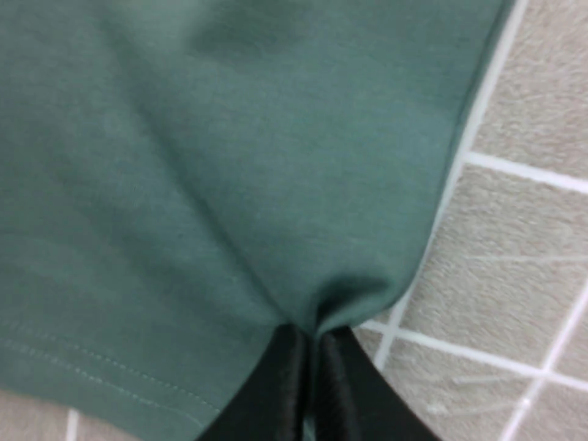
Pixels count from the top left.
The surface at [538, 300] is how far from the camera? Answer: about 131 millimetres
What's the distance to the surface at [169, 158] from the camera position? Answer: about 124 millimetres
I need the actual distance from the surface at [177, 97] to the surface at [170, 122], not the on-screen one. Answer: about 6 millimetres
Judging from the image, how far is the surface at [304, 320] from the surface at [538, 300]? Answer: about 56 millimetres
